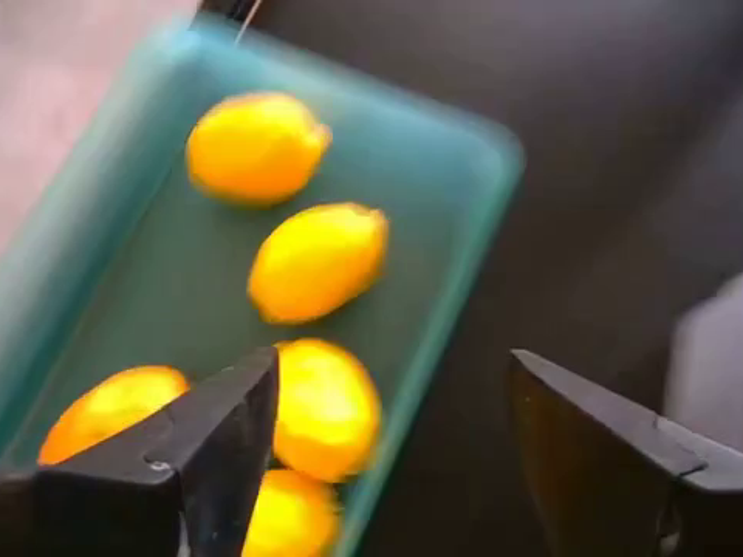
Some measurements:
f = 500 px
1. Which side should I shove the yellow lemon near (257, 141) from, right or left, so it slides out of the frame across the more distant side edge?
left
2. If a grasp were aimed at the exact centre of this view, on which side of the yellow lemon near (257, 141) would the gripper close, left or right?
right
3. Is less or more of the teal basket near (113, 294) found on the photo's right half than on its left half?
less
